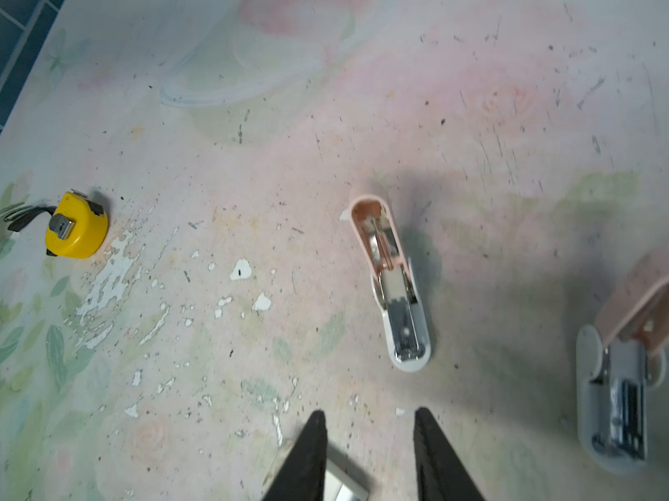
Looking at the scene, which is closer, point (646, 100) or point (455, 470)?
point (455, 470)

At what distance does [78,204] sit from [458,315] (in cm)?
37.3

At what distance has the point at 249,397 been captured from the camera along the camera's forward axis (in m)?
0.215

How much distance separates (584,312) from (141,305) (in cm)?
34.7

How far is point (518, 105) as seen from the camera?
0.643ft

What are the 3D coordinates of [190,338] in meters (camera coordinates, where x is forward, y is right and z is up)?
(0.250, -0.118, -0.070)

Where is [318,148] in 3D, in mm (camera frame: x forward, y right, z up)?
(253, -11, 82)

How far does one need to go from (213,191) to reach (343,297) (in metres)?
0.165

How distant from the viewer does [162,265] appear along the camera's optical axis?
0.284 metres

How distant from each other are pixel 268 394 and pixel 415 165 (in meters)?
0.194

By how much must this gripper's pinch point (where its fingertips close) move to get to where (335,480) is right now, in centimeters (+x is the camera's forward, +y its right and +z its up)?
(7.8, -0.9, -7.9)

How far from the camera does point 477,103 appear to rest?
20.8 cm

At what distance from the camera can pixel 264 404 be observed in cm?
20.9

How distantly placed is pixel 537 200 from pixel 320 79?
212mm

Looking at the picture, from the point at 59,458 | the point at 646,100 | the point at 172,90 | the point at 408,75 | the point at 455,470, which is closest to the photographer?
the point at 455,470

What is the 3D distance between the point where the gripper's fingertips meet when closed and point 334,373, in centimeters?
10.7

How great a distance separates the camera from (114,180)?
1.134 ft

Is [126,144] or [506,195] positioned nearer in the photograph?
[506,195]

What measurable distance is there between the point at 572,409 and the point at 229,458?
0.226 metres

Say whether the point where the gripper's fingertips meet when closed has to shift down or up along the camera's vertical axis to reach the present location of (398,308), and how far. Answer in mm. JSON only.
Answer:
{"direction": "up", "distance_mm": 20}

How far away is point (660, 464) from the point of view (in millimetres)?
120

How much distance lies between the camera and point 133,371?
0.263m

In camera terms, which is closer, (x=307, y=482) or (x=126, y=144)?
(x=307, y=482)

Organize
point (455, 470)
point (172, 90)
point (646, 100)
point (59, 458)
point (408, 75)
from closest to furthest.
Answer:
point (455, 470) → point (646, 100) → point (408, 75) → point (59, 458) → point (172, 90)

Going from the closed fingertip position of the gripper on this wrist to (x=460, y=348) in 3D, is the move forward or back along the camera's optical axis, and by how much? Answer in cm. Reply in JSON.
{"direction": "forward", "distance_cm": 7.7}

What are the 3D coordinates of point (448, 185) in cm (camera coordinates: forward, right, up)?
(20.0, 8.5, 4.4)

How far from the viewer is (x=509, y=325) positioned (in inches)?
6.38
